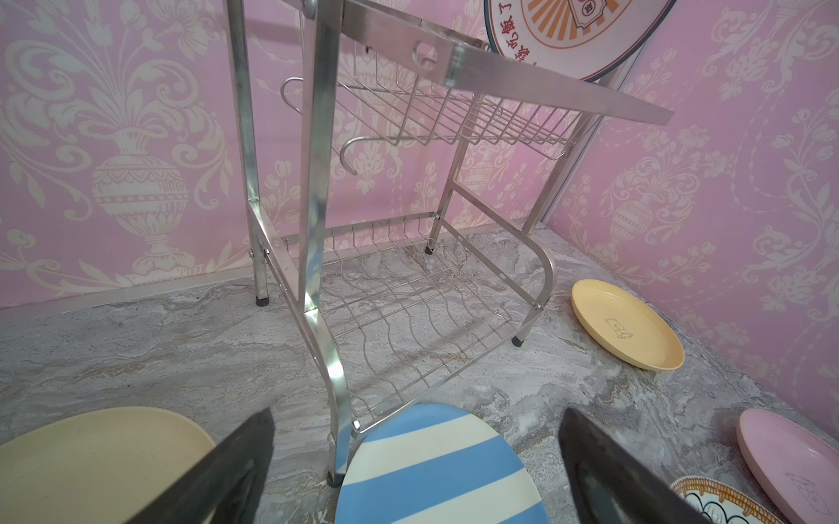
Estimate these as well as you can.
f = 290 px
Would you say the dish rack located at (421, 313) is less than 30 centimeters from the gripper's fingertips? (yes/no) No
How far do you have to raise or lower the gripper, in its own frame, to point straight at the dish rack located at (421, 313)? 19.5 centimeters down
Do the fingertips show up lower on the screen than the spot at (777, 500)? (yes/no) No
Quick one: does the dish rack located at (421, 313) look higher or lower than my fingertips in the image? Higher
